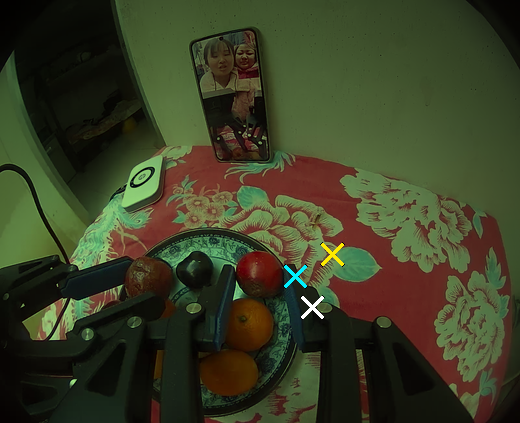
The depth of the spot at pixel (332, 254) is 6.0 in.
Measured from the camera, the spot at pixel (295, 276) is 4.1 in away.
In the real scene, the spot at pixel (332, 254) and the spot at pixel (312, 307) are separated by 3.2 in, point to point.
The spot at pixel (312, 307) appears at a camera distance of 3.2 in.
